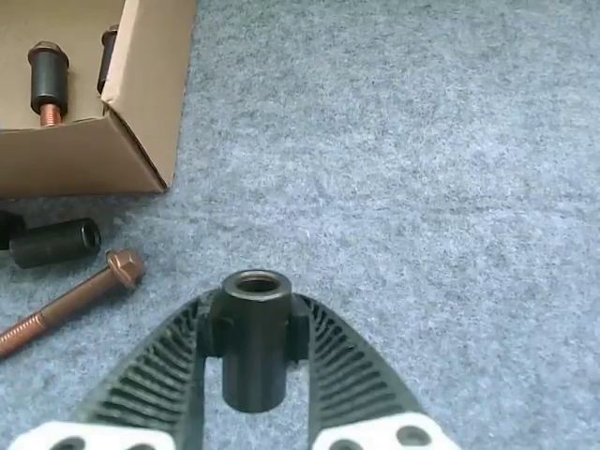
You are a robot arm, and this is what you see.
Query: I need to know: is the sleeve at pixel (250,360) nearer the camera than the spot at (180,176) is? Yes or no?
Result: yes
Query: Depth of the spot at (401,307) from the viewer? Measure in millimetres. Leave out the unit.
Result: 193
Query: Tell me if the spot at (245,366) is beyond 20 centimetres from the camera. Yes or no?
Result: no
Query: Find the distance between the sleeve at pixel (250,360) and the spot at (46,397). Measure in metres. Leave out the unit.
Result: 0.136
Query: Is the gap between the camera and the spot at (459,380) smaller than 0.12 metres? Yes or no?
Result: no
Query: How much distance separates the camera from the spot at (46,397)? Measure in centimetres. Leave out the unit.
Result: 19.0
